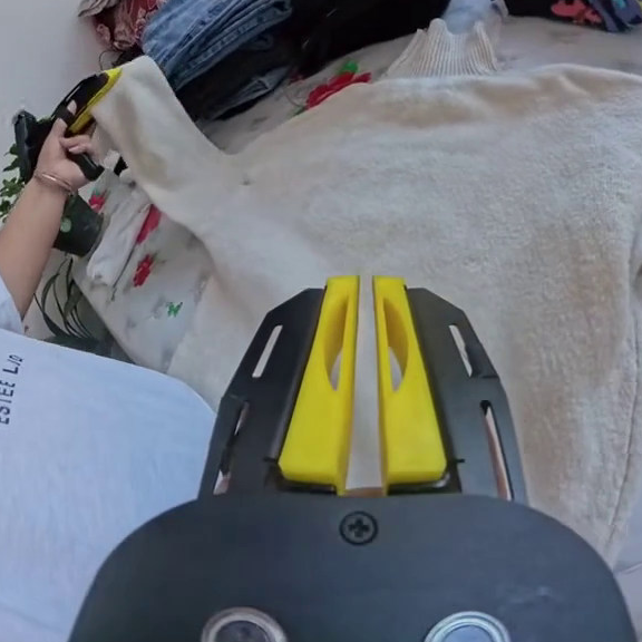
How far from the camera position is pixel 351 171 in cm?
34.3

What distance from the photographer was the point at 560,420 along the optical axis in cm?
17.8

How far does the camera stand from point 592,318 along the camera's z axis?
17.6 centimetres

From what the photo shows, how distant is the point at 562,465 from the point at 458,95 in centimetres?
38.2

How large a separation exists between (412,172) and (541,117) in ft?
0.495

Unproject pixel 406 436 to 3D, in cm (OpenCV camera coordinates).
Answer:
(1.9, 2.6, 6.7)

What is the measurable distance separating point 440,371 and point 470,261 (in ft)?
0.644

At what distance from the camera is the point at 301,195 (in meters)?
0.369

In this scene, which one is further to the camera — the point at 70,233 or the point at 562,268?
the point at 70,233

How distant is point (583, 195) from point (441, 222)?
13.0 centimetres

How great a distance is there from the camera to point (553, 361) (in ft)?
0.626

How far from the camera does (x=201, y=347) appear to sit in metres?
0.399

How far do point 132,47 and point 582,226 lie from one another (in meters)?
1.483

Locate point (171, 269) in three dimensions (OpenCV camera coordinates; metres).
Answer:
(-0.280, -0.091, 0.542)

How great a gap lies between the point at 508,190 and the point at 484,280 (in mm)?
92

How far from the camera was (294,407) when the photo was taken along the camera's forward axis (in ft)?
0.250

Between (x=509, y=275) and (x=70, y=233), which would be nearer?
(x=509, y=275)

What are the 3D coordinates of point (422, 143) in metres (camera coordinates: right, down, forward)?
(0.114, -0.198, 0.303)

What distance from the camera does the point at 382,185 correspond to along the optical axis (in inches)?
12.24

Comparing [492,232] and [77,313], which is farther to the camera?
[77,313]

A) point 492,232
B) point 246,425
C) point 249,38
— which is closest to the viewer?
point 246,425

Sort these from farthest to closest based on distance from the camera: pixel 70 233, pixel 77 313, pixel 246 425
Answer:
pixel 77 313
pixel 70 233
pixel 246 425

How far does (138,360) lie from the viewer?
517mm
